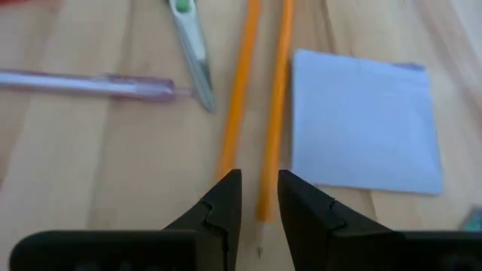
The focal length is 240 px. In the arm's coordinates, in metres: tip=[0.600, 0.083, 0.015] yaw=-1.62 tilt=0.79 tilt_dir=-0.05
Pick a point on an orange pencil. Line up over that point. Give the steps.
Orange pencil: pixel (275, 124)
Going straight down, the gripper lands at: (259, 187)
Error right in the picture ≈ 0.009 m
Error up in the picture ≈ 0.034 m
Picture right, in the arm's axes = (cos(yaw), sin(yaw)) = (cos(-1.62), sin(-1.62)) = (-0.049, -0.999)
Picture up, in the arm's axes = (-sin(yaw), cos(yaw)) = (0.999, -0.049)
Move = error right × picture right + error up × picture up = 0.009 × (-0.049, -0.999) + 0.034 × (0.999, -0.049) = (0.034, -0.011) m
Target = tip + move = (0.600, 0.083) + (0.034, -0.011) = (0.634, 0.072) m
Distance to move = √(0.034² + (-0.011)²) = 0.036 m
Lined up before moving (within 0.02 m)? 0.036 ≥ 0.02, so no
